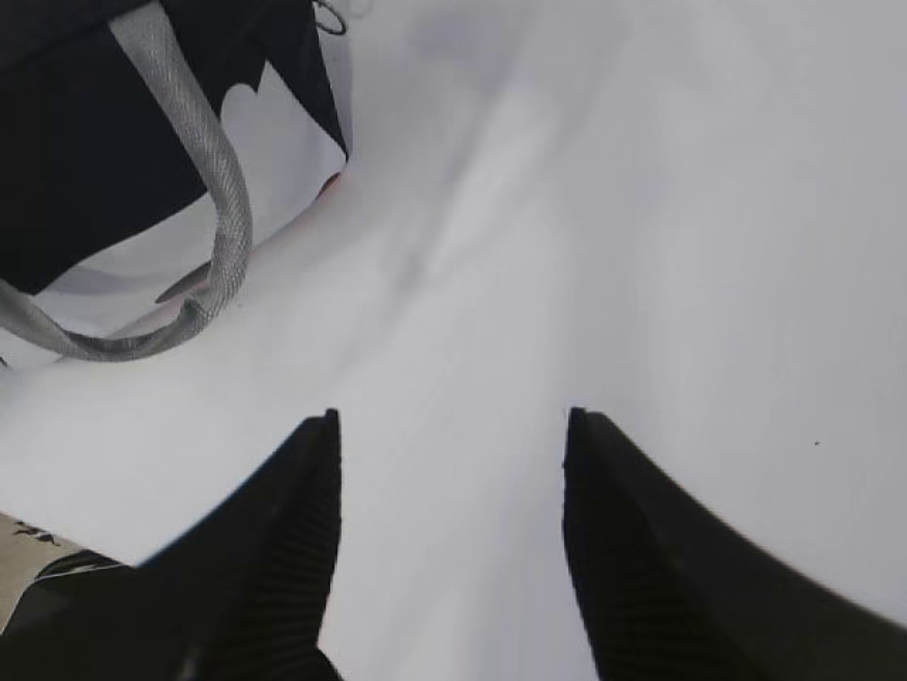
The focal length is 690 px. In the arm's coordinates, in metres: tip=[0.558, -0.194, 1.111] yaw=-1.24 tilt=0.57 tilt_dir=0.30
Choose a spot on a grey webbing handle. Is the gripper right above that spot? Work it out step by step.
Grey webbing handle: pixel (143, 31)
Going straight down, the gripper lands at: (429, 428)
Offset right in the picture: about -0.103 m
Offset up in the picture: about 0.142 m
Picture right, in the arm's axes = (cos(yaw), sin(yaw)) = (cos(-1.24), sin(-1.24)) = (0.325, -0.946)
Picture up, in the arm's axes = (-sin(yaw), cos(yaw)) = (0.946, 0.325)
Move = offset right * picture right + offset up * picture up = -0.103 * (0.325, -0.946) + 0.142 * (0.946, 0.325) = (0.101, 0.144) m
Goal = tip + move = (0.558, -0.194) + (0.101, 0.144) = (0.659, -0.050) m
Length of the move = sqrt(0.101^2 + 0.144^2) = 0.176 m
Lined up (within 0.02 m)? 0.176 >= 0.02, so no
